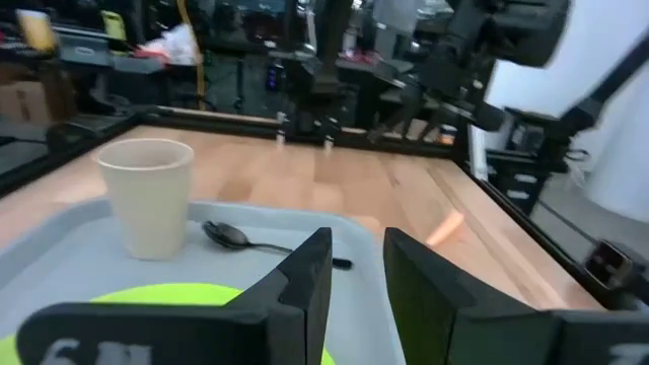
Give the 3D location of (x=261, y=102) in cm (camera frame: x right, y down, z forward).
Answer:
(-71.6, -88.5, 352.7)

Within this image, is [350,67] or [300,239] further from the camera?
[350,67]

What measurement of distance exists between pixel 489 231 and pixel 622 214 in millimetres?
3326

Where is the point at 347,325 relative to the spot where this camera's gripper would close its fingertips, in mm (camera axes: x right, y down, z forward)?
(8, 108, 184)

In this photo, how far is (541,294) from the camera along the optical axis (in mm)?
365

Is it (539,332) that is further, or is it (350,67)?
(350,67)

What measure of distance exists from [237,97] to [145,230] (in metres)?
3.420

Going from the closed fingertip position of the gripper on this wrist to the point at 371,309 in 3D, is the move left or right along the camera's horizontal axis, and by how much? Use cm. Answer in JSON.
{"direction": "right", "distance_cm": 3.2}

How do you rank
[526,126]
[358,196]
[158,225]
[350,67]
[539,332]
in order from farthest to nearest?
[526,126]
[350,67]
[358,196]
[158,225]
[539,332]

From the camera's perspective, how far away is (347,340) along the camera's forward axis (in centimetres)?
28.0

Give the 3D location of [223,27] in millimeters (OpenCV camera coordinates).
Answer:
(-1036, -1567, 3245)

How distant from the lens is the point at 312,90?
0.654 metres

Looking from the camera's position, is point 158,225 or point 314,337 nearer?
point 314,337

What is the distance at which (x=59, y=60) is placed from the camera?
154.8 cm

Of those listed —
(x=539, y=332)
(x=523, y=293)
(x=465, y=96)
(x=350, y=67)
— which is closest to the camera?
(x=539, y=332)

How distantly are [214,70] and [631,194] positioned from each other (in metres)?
4.029

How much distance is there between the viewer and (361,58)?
1118mm

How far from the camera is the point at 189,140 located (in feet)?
2.130

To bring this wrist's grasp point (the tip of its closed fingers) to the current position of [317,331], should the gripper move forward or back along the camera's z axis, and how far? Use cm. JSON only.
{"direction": "back", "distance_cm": 3.4}

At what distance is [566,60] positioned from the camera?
2678mm

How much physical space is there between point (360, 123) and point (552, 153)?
554 mm

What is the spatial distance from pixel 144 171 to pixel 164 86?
5.958ft

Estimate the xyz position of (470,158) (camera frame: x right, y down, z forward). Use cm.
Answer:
(31.1, -5.8, 71.3)

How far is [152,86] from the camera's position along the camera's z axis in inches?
69.92

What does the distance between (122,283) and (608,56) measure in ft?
11.723

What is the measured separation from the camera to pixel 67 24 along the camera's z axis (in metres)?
1.493

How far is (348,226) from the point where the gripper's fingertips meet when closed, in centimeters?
30.1
